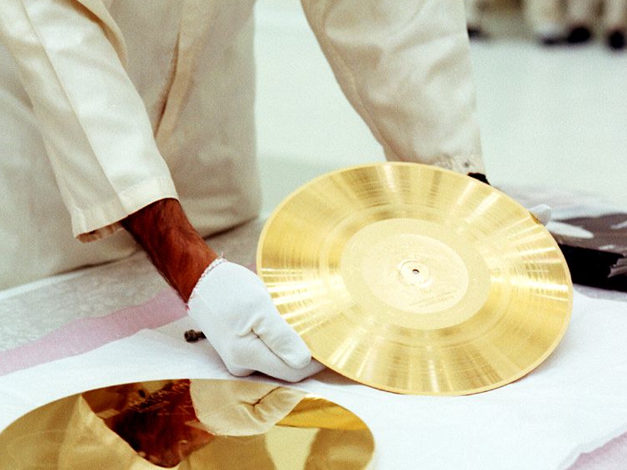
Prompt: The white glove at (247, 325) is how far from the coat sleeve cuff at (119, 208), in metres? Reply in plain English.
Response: Straight line: 0.21 m.

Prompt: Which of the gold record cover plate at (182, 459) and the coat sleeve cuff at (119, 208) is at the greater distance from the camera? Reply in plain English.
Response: Looks like the coat sleeve cuff.

